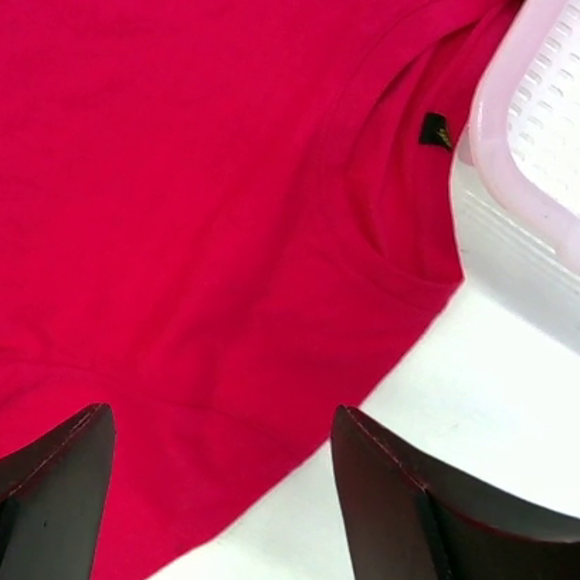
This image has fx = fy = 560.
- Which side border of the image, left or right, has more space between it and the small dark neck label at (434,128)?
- left
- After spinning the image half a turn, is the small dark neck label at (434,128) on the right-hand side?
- no
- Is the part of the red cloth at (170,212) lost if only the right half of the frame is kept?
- yes
